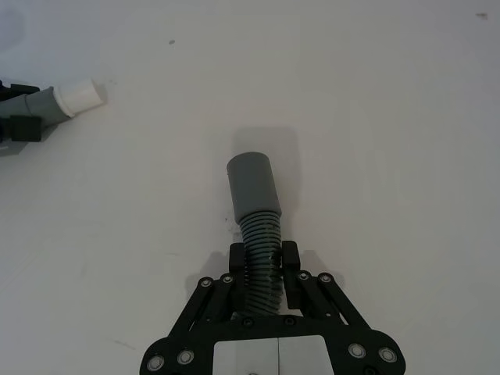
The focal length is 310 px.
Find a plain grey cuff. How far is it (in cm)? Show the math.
Location: (251, 185)
Endpoints: (230, 189), (273, 182)
Apparent size = √((273 − 230)² + (189 − 182)²) = 44 px
True size ≈ 2.5 cm
Distance from the camera = focal length × true size / apparent size = 310 × 2.5 / 44 = 17.6 cm
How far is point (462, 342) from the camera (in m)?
0.151
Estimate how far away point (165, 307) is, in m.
0.172
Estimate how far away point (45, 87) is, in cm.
25.1
